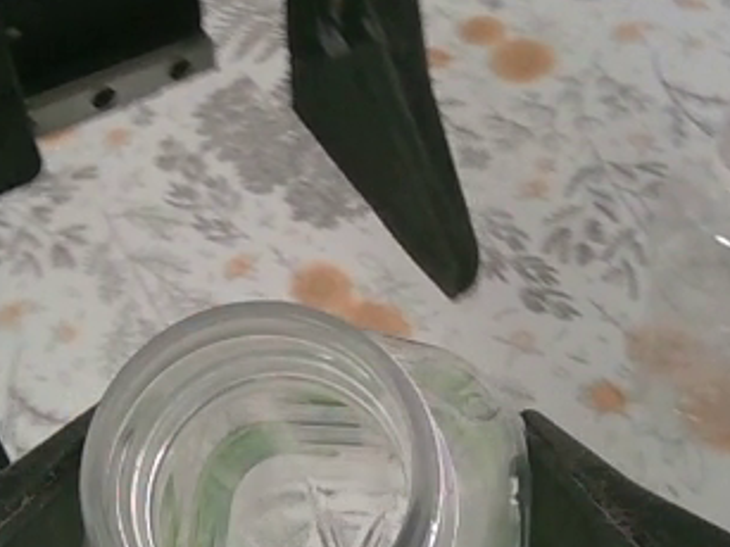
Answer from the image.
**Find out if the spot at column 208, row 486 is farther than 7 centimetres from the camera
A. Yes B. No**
A. Yes

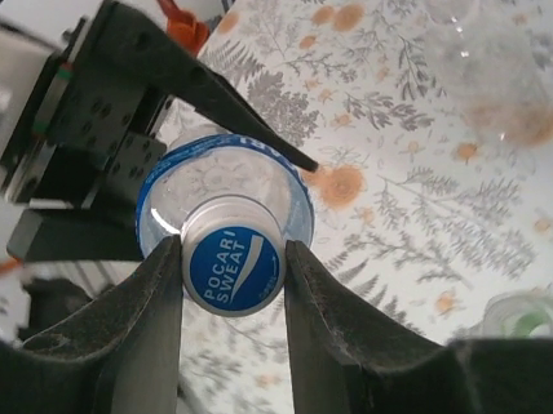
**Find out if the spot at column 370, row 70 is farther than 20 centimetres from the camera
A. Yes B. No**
A. Yes

